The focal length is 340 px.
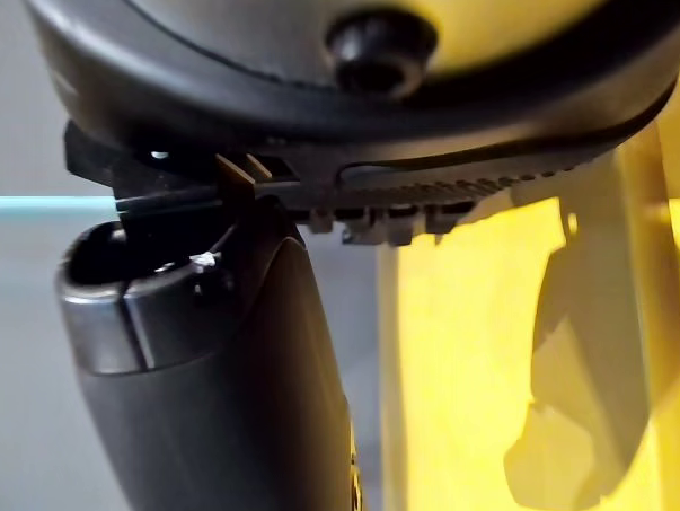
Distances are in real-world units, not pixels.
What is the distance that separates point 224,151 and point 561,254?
9.4 centimetres

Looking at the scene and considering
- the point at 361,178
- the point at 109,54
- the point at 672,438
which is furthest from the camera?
the point at 672,438

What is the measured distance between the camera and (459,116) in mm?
62

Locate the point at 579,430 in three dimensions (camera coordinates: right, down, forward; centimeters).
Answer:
(8.9, 6.5, 12.6)

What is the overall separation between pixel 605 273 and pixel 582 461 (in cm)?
8.2

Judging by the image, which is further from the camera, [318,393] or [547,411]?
[547,411]

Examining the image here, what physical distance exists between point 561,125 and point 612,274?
0.152 feet

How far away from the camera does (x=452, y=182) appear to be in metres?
0.077

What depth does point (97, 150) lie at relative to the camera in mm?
70

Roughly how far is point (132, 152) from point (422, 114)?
0.057 meters

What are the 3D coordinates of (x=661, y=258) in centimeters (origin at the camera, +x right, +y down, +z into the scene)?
(10.0, 0.1, 10.4)

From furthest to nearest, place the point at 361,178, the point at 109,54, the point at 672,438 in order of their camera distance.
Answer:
the point at 672,438 → the point at 361,178 → the point at 109,54

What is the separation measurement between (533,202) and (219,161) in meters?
0.110

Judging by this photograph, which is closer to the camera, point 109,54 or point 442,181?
point 109,54

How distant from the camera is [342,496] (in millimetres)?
88

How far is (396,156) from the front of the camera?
0.214 ft

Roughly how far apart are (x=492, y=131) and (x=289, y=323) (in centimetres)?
5.2

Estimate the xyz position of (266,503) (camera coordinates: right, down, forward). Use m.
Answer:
(-0.014, 0.049, 0.067)

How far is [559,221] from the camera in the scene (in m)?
0.114

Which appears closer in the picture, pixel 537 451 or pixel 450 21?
pixel 450 21

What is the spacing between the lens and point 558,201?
0.123m

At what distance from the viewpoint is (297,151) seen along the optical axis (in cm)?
6.3

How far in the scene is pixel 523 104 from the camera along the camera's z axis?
61mm
